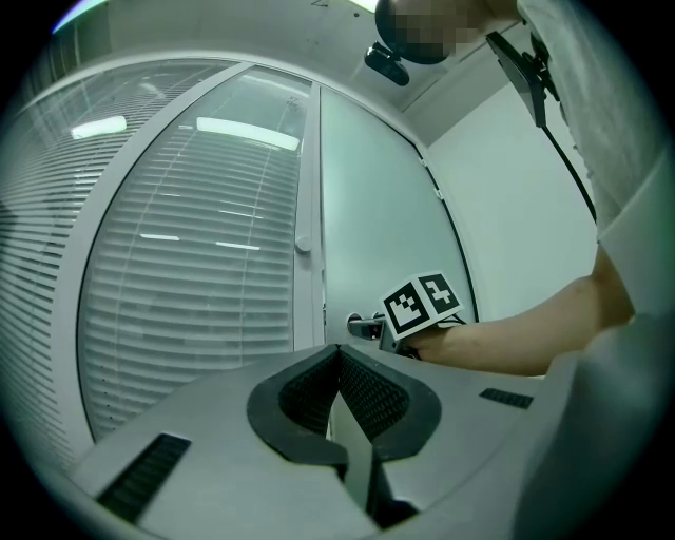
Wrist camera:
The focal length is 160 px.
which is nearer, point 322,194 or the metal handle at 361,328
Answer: The metal handle at 361,328.
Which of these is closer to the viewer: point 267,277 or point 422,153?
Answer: Point 267,277.
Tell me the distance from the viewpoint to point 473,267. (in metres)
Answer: 0.746 metres.
